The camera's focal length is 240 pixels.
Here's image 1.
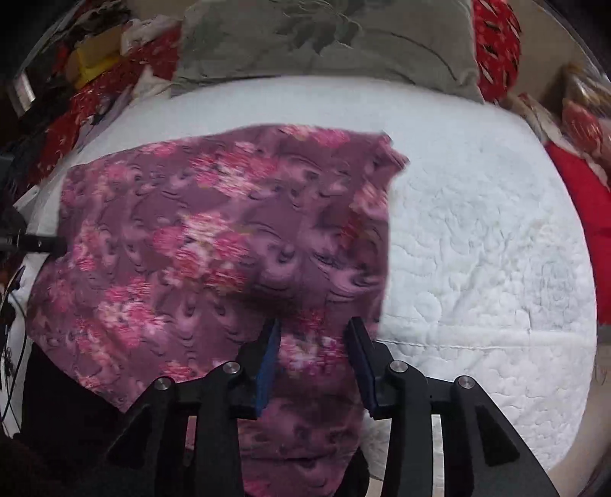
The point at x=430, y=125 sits 22.8cm from the camera.
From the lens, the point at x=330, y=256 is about 14.0cm away.
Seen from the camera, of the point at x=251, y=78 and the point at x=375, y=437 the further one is the point at x=251, y=78.
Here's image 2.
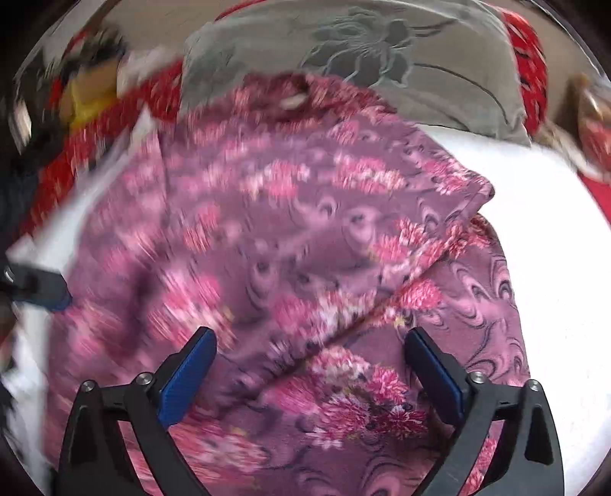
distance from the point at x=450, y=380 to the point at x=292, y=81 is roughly 34.5cm
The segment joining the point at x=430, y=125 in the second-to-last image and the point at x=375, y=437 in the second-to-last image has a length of 31.8cm.
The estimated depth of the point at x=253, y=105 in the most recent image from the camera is 27.3cm.
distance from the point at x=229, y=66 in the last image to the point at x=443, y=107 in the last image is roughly 33.8cm
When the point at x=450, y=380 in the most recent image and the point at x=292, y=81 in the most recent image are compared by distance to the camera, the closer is the point at x=450, y=380 in the most recent image.
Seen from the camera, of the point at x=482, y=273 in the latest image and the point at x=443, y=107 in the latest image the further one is the point at x=443, y=107 in the latest image.
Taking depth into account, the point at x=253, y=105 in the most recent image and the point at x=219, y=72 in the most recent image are 12.2cm apart.
